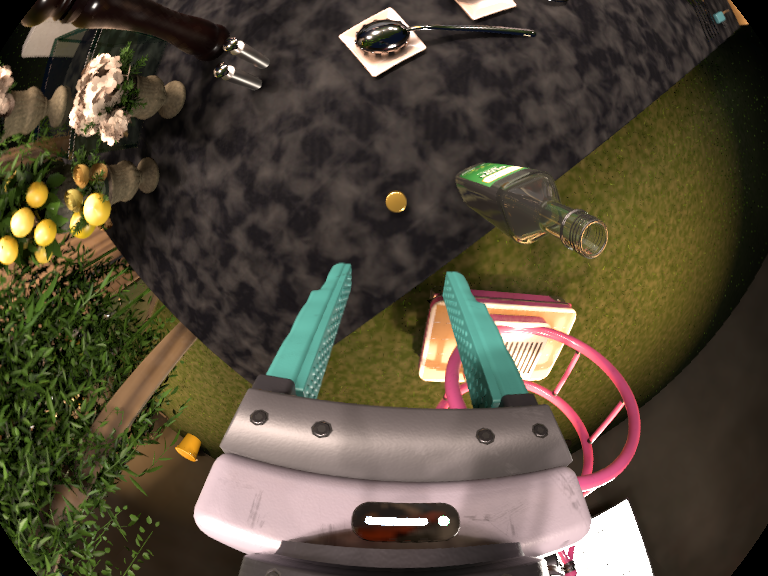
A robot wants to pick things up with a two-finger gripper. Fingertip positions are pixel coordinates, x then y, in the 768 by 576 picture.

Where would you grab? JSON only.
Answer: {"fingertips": [[379, 200], [412, 200]]}

